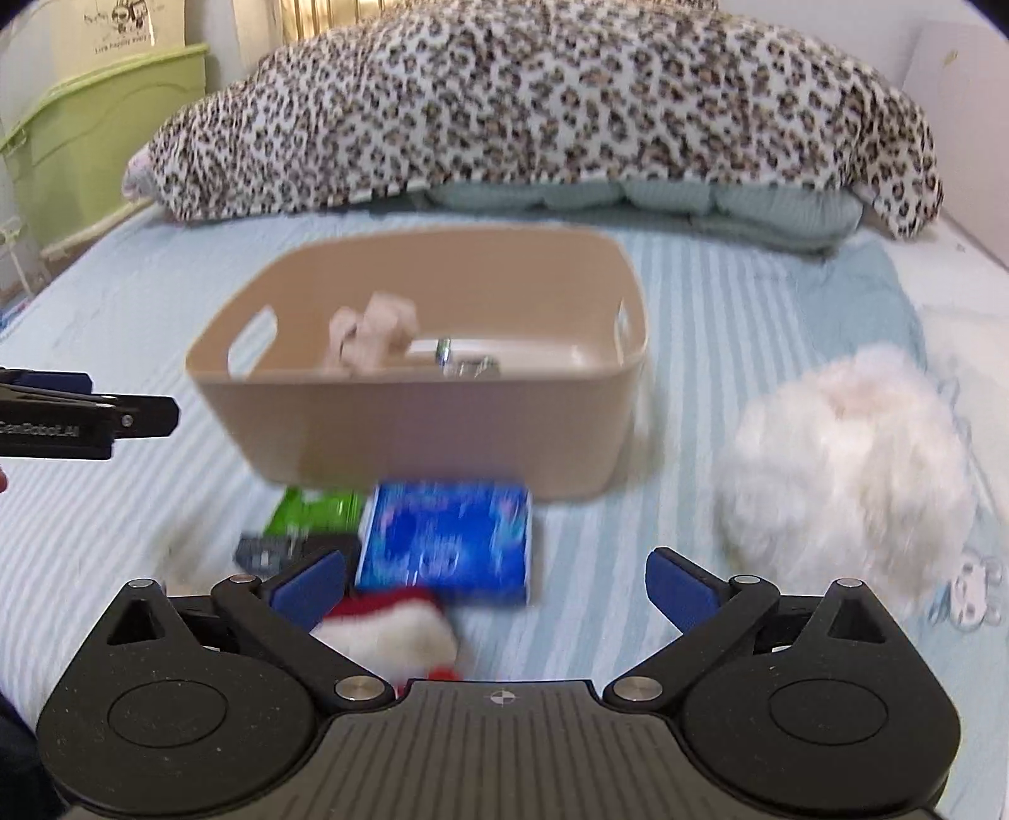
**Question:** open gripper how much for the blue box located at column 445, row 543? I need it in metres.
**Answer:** Approximately 0.096 metres.

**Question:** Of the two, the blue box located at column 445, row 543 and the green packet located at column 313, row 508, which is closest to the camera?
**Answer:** The blue box.

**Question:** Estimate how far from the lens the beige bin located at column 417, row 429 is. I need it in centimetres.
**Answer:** Approximately 25.6 centimetres.

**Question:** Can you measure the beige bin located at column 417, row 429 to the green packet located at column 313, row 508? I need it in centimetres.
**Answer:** Approximately 10.4 centimetres.

